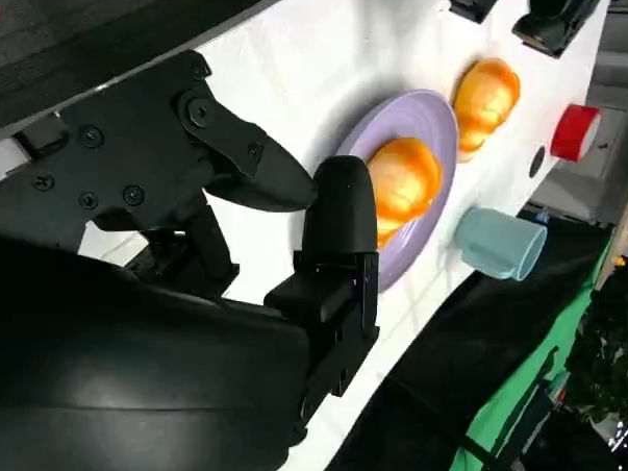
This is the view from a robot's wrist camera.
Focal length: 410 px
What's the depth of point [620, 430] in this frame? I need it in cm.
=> Somewhere near 371 cm.
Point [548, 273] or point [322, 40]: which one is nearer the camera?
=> It looks like point [322, 40] is nearer.
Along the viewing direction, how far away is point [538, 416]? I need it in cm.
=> I'd say 133 cm.
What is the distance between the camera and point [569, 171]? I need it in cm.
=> 189 cm or so.
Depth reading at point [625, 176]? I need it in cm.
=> It's about 173 cm away.
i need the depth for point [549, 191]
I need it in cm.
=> 198 cm or so.
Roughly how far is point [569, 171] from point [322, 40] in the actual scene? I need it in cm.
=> roughly 202 cm
